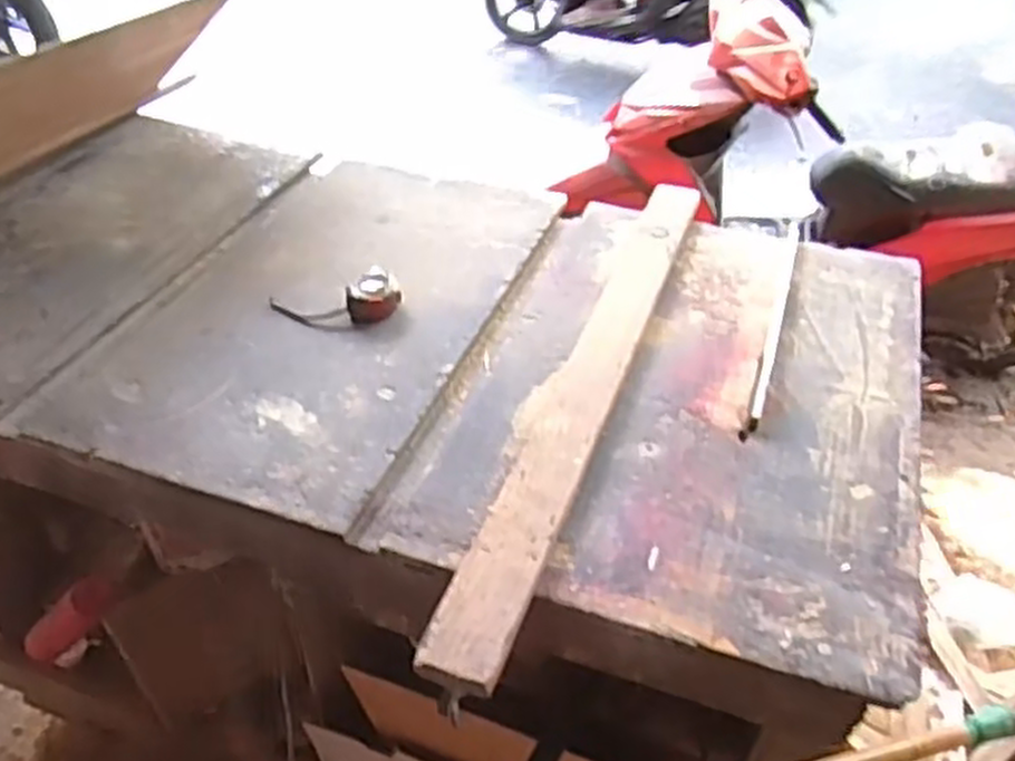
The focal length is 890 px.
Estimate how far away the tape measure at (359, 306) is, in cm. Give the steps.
Endpoints: (279, 313), (394, 276)
True span ≈ 16.8 cm
Span in pixels = √((394 − 279)² + (313 − 276)²) = 121 px
Depth = focal length × true span / span in pixels = 890 × 16.8 / 121 = 123.6 cm
